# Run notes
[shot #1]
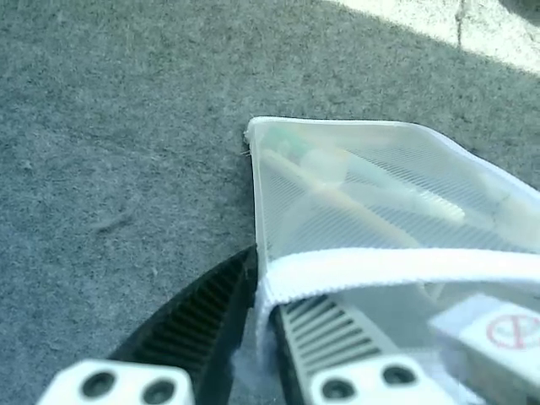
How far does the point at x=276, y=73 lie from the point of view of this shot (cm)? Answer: 29.0 cm.
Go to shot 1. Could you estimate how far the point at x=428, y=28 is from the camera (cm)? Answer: 29.7 cm.
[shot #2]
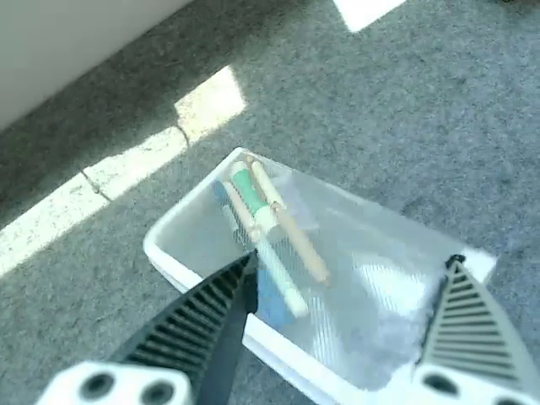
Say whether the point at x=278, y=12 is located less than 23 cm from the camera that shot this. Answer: No.
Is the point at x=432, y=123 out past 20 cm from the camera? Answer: Yes.
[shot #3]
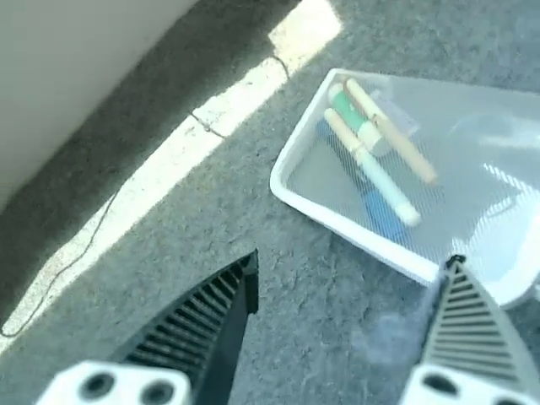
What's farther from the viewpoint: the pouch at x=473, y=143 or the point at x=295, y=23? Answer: The point at x=295, y=23.
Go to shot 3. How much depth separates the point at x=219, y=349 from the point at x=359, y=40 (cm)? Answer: 25.7 cm.
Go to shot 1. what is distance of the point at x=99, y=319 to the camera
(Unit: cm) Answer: 28.1 cm.
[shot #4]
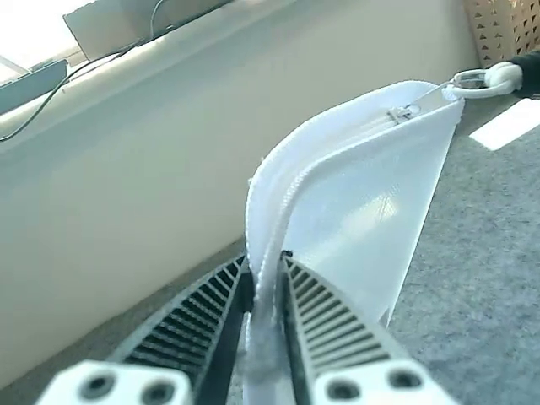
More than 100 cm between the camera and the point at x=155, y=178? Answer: No.
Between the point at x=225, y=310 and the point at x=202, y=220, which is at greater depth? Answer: The point at x=202, y=220.
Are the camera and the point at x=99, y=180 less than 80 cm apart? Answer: Yes.
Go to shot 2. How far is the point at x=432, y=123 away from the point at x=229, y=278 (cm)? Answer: 29.4 cm.
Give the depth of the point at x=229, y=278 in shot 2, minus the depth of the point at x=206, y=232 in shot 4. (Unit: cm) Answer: -40.0 cm.
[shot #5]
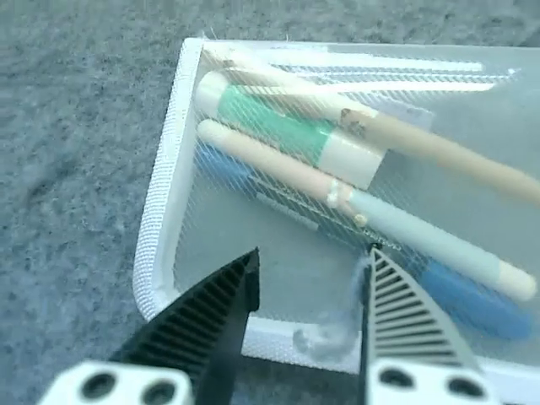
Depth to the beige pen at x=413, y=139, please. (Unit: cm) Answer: 14.5 cm.
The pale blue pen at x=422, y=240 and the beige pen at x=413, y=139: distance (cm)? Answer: 3.8 cm.
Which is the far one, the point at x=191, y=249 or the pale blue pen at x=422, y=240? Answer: The point at x=191, y=249.
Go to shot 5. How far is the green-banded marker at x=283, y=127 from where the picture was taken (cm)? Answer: 15.0 cm.
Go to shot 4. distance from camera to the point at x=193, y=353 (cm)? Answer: 8.7 cm.
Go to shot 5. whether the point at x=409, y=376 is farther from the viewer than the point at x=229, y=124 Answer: No.
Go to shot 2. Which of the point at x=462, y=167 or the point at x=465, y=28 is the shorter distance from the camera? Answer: The point at x=462, y=167.
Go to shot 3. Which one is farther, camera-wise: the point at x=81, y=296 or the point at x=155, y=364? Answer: The point at x=81, y=296.
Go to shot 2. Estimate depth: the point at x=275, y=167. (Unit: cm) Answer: 34.7 cm.
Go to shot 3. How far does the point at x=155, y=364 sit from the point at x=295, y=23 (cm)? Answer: 36.7 cm.
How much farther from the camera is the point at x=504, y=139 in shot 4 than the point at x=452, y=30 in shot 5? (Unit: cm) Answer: 29.5 cm.
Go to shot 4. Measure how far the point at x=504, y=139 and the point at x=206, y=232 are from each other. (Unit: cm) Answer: 39.7 cm.
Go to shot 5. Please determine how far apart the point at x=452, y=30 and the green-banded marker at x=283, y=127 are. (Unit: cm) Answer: 9.7 cm.
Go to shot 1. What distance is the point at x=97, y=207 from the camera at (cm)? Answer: 28.2 cm.
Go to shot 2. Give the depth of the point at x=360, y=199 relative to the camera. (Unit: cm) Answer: 32.8 cm.
